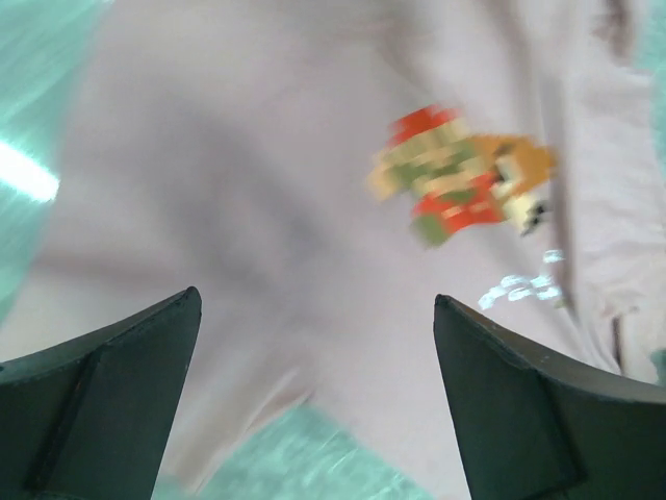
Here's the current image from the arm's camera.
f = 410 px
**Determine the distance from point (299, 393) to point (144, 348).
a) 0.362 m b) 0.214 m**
b)

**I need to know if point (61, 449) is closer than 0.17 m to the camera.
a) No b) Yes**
b)

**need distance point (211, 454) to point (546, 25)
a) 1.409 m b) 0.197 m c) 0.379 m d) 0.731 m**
c)

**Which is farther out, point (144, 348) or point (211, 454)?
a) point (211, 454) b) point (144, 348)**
a)

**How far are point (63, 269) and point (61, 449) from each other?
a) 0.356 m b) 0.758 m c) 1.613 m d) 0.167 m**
d)

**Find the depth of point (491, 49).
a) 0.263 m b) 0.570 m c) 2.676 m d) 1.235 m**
a)

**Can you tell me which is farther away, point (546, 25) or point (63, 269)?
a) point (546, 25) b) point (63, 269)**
a)

